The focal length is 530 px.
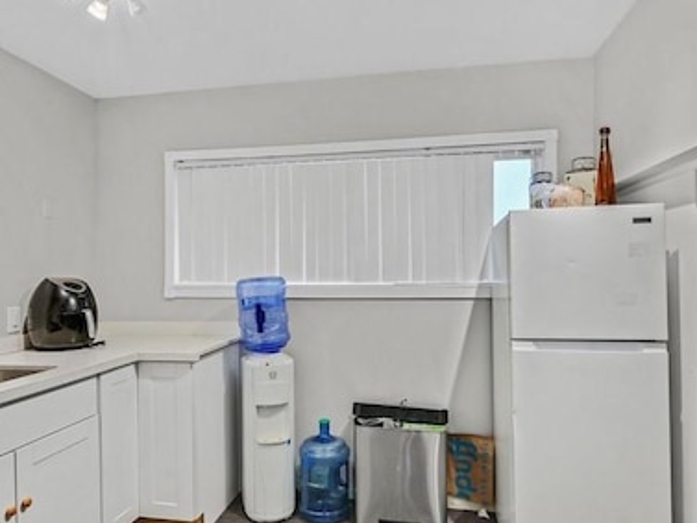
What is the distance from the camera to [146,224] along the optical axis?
3.21m

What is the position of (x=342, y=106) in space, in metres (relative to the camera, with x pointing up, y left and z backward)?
(0.89, 0.04, -3.05)

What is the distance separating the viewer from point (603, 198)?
7.92ft

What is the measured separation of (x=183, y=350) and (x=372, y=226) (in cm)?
125

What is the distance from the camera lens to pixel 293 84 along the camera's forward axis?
10.1 feet

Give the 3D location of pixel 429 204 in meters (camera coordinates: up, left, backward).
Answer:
(0.32, -0.44, -3.00)

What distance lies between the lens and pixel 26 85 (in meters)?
2.68

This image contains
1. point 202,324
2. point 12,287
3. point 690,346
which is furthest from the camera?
point 202,324

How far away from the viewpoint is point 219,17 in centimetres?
231

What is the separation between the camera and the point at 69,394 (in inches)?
78.1

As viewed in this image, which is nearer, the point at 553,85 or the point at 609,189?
the point at 609,189

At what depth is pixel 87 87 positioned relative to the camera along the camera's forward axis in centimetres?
308

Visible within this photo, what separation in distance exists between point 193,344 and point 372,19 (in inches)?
71.4

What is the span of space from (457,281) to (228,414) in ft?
4.73

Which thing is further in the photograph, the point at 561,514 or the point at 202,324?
the point at 202,324

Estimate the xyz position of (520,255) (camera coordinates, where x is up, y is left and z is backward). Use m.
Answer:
(0.02, -0.68, -2.17)

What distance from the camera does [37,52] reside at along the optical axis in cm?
258

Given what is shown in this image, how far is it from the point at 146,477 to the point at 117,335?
1.05 meters

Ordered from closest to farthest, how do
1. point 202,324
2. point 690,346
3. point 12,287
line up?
1. point 690,346
2. point 12,287
3. point 202,324

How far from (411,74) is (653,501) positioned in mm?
2295

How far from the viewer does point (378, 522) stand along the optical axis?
2.65m

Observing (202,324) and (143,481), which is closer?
(143,481)

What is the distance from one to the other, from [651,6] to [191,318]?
2705 millimetres
